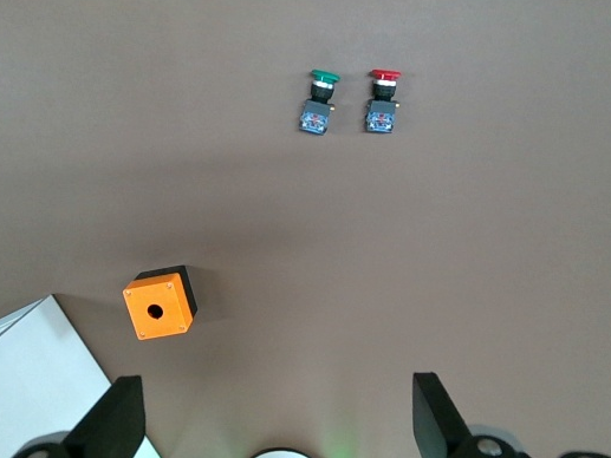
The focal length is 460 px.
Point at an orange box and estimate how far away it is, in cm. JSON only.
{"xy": [160, 301], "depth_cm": 62.4}
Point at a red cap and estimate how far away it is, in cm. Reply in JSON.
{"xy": [383, 74], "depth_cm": 57.5}
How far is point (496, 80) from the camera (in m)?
0.602
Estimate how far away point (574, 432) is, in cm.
74.9
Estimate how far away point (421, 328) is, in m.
0.701
